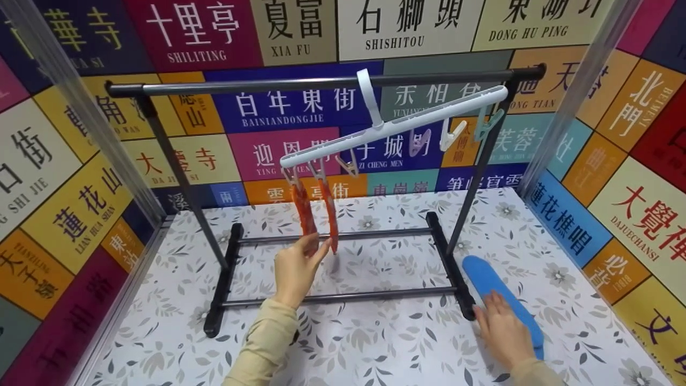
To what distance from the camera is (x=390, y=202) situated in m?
0.921

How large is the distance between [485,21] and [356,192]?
0.551 metres

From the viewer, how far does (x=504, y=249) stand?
2.525 feet

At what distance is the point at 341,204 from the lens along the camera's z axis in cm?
92.2

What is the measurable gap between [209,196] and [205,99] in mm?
336

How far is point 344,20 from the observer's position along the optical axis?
59.0cm

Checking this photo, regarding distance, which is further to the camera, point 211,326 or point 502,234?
point 502,234

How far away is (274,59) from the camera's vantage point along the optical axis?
637 mm

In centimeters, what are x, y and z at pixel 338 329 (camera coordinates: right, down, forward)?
(0.5, 29.0, 62.1)

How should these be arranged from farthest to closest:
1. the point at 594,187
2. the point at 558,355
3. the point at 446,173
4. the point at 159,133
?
1. the point at 446,173
2. the point at 594,187
3. the point at 558,355
4. the point at 159,133

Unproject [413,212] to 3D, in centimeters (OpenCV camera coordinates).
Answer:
(24.3, 4.5, 88.8)

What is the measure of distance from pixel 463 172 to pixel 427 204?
161 millimetres

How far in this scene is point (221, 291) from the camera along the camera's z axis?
688 mm

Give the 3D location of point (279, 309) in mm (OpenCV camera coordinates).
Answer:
(-91, 177, 448)

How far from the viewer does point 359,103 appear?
2.432ft

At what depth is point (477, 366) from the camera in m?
0.561

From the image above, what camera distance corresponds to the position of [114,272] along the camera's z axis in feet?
2.607

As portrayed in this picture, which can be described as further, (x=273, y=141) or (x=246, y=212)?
(x=246, y=212)

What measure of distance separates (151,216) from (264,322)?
0.709 metres

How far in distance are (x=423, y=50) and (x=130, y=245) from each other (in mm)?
965

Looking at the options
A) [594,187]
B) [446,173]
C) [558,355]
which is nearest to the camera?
[558,355]

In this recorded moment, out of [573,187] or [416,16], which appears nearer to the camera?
[416,16]

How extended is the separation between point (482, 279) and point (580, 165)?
41.2cm
